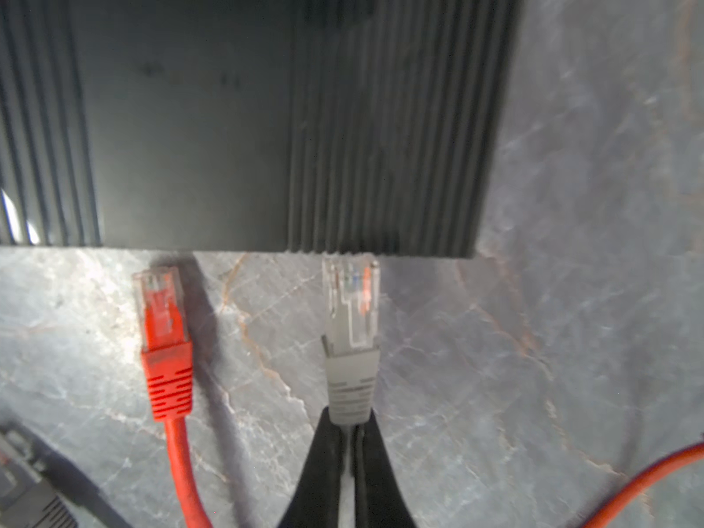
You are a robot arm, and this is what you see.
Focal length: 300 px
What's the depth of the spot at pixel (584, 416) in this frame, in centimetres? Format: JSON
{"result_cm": 15.8}
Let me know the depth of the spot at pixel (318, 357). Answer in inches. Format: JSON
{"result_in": 4.4}
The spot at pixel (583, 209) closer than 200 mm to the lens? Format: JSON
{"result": true}
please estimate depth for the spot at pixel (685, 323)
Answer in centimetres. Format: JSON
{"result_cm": 15.3}
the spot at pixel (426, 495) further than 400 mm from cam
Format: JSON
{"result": false}
